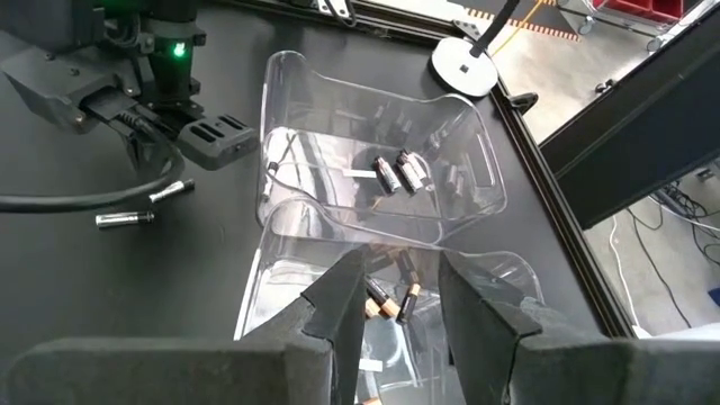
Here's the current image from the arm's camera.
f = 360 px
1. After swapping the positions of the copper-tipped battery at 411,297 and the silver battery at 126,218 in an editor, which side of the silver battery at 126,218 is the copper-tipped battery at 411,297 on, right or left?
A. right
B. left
B
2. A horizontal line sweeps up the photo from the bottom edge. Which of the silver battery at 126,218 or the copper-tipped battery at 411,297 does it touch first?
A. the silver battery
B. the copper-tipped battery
B
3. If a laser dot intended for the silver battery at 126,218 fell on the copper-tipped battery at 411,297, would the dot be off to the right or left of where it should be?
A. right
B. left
A
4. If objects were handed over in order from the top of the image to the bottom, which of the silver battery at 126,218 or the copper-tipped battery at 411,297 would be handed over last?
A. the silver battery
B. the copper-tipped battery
B
